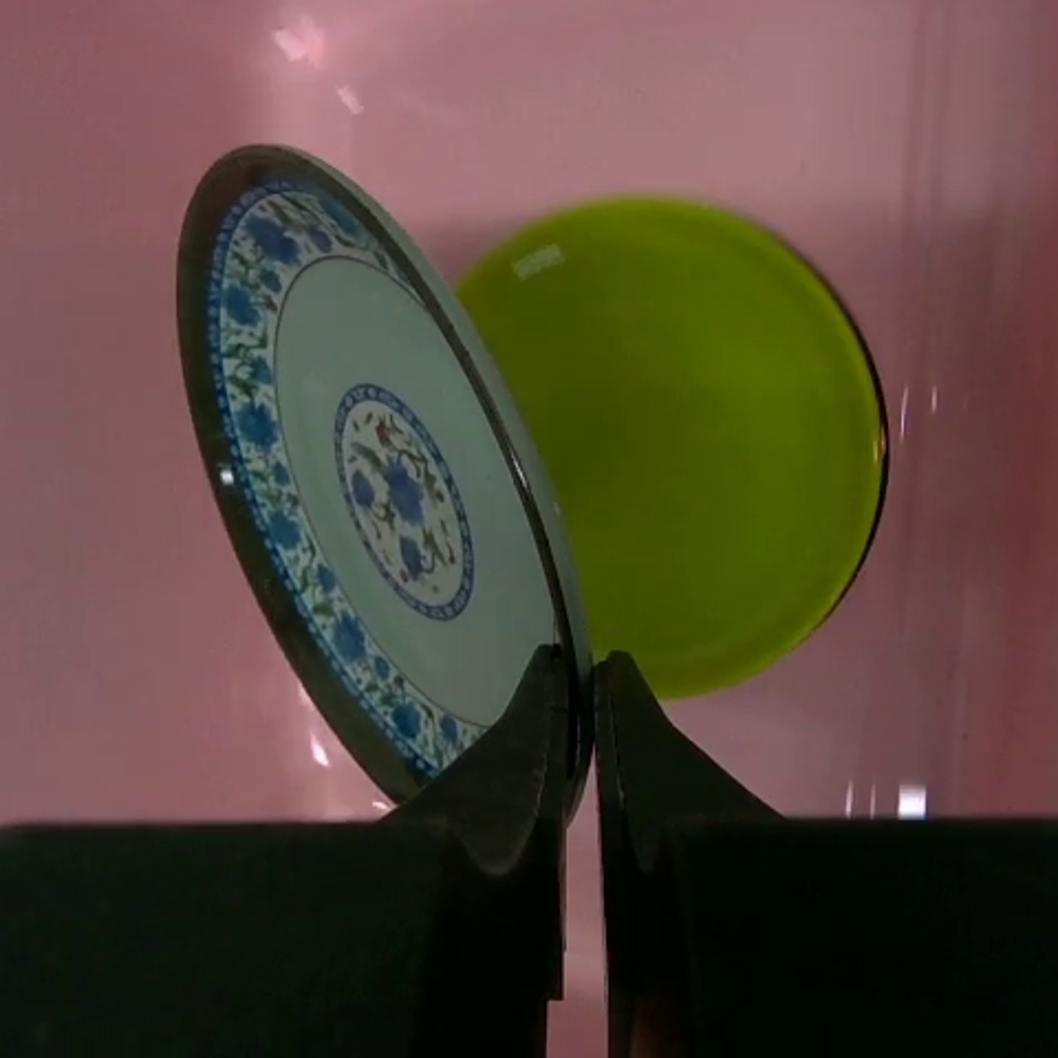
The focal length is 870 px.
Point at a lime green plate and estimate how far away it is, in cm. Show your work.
Pixel: (688, 373)
Opposite edges: (615, 198), (787, 649)
Size in the image = √((787 - 615)² + (649 - 198)²) = 483 px
Actual size ≈ 14.2 cm
Distance from the camera = focal length · actual size / size in the image = 870 · 14.2 / 483 = 25.6 cm
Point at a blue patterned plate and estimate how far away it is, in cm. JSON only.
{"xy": [386, 497], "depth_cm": 19.1}
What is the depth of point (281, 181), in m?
0.16
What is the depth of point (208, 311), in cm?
19.7
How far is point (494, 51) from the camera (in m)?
0.29
